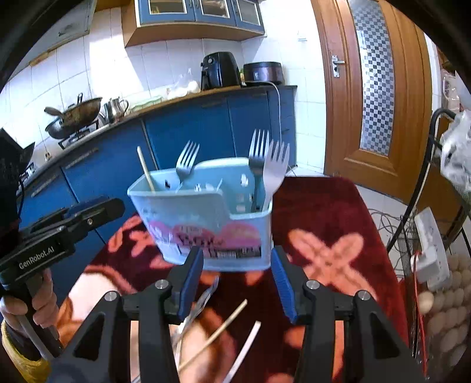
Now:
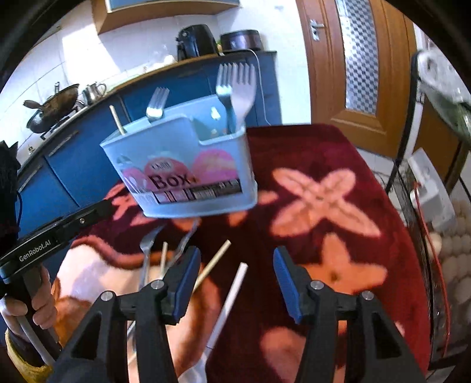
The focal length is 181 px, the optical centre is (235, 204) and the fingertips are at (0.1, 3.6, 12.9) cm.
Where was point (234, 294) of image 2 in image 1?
[248, 346]
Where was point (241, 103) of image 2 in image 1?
[272, 179]
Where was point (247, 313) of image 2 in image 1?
[257, 363]
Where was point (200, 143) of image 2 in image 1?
[230, 216]
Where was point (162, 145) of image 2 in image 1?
[193, 211]
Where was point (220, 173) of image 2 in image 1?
[244, 242]
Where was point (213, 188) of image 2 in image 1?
[236, 251]
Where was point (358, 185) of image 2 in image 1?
[364, 250]
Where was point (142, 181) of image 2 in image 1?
[168, 235]
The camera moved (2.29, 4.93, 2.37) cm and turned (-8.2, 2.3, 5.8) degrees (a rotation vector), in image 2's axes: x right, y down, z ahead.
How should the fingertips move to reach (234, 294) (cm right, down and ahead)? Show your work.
In image 1: (248, 346)
Lens distortion: too large to triangulate
Depth by eye ≈ 15.6 cm
Right of the camera ≈ -0.1 cm
Down from the camera ≈ 8.5 cm
Offset = (right, down, depth) − fingertips = (-0.1, 8.5, 15.6) − (0.1, 3.6, 12.9) = (-0.2, 4.9, 2.7) cm
Between the fingers? no
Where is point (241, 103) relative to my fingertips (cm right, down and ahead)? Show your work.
In image 1: (272, 179)
Lens distortion: too large to triangulate
Depth by eye ≈ 17.3 cm
Right of the camera ≈ 0.6 cm
Down from the camera ≈ -10.9 cm
Offset = (right, down, depth) − fingertips = (0.6, -10.9, 17.3) − (0.1, 3.6, 12.9) = (0.5, -14.5, 4.4) cm
Between the fingers? no
